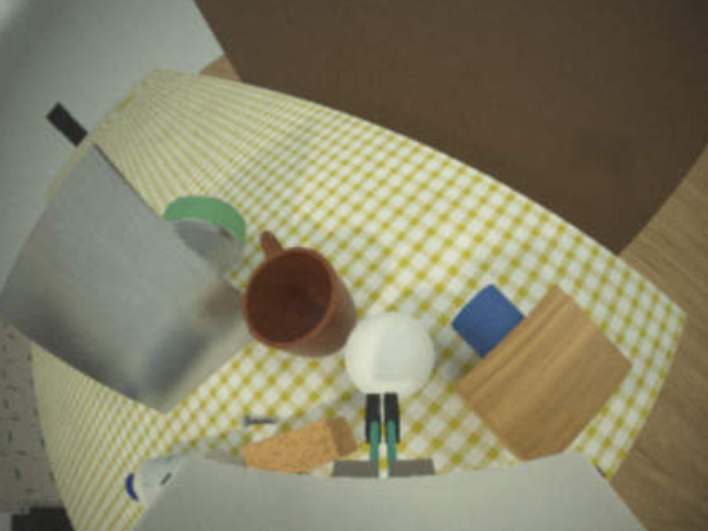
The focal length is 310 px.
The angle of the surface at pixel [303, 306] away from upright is 89°.
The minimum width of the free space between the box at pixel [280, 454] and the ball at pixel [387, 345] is 27 millimetres.
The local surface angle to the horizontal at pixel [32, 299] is 72°.
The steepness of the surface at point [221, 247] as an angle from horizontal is 90°.
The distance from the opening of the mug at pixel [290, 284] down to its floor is 53 millimetres.
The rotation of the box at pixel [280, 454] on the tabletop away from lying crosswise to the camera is 21°.
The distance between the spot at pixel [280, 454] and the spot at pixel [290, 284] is 128 millimetres.
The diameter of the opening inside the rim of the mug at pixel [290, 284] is 63 millimetres.
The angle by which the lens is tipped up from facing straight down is 30°.
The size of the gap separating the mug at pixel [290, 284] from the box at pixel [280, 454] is 44 millimetres.
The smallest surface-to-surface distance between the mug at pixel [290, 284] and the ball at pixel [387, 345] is 8 millimetres.
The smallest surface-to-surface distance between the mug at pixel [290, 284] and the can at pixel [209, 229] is 25 millimetres.
